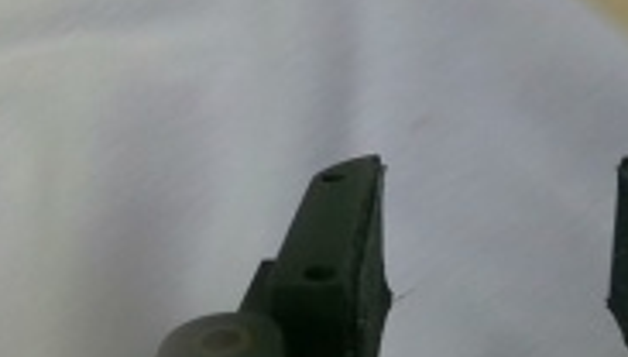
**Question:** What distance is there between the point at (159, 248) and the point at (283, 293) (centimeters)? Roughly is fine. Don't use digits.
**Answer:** Fourteen centimetres

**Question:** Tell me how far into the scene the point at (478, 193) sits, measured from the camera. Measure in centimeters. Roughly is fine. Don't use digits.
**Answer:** Nineteen centimetres

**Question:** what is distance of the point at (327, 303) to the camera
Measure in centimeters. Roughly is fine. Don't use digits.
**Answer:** Seven centimetres

